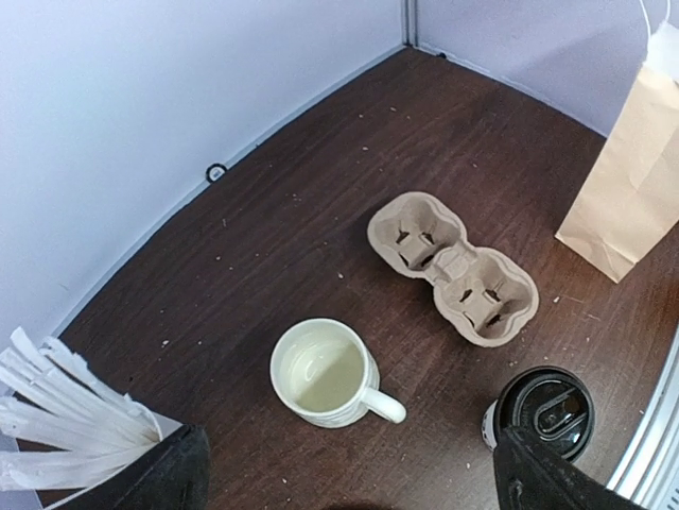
distance camera to the spot at (x=278, y=65): 54.9 cm
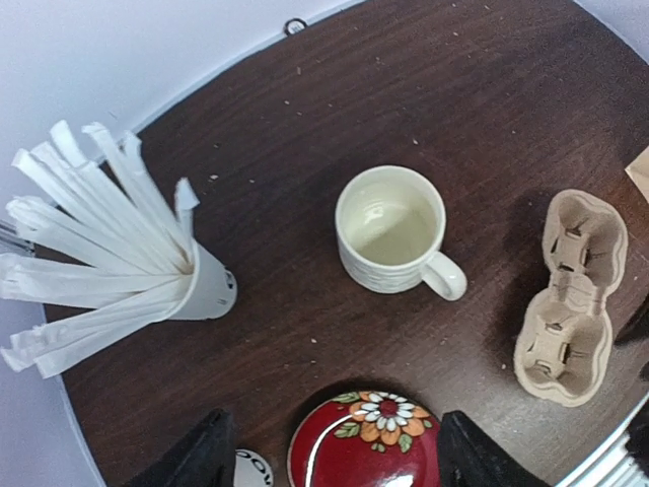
distance camera to the spot at (x=314, y=380): 32.5 cm
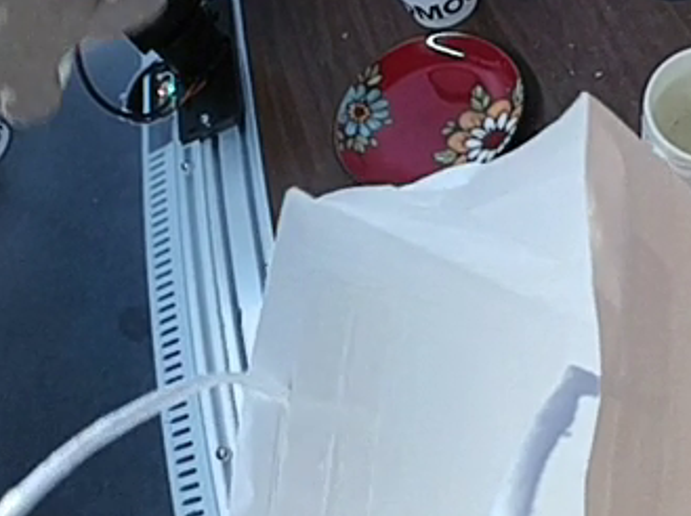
distance camera to the spot at (x=171, y=309): 59.1 cm
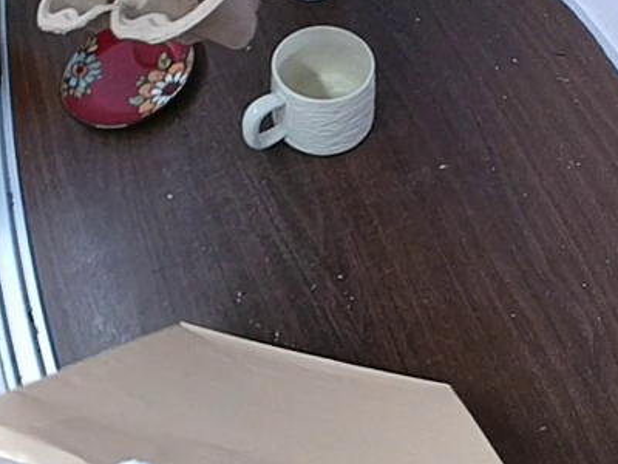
distance camera to the spot at (x=39, y=342): 44.5 cm
